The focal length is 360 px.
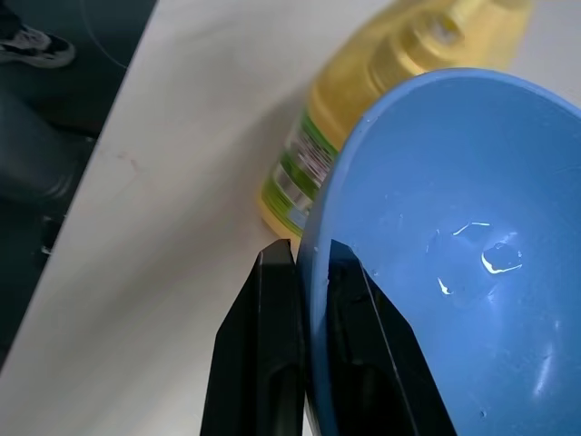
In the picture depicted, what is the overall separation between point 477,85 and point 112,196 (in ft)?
0.755

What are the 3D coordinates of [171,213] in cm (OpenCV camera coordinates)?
(-8.3, -0.3, 25.8)

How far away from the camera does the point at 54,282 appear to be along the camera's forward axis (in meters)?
0.220

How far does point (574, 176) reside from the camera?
12.6 centimetres

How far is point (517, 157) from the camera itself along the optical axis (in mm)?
129

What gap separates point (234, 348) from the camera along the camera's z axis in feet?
0.197

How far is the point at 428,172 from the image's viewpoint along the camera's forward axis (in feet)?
0.417

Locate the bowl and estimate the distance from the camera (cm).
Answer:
[444,246], 13.8 cm

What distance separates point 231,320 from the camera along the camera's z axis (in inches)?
2.52

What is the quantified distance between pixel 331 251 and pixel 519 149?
0.094 meters

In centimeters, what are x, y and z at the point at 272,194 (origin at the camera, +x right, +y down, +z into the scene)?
(-0.8, -1.4, 22.6)

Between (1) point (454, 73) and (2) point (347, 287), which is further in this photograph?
(1) point (454, 73)

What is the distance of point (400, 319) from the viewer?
0.066 meters

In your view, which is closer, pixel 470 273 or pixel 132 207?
pixel 470 273

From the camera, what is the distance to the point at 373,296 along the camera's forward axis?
0.069m

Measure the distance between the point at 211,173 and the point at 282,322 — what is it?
226mm

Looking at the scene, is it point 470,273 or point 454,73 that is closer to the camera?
point 454,73

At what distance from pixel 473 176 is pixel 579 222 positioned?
1.81 inches
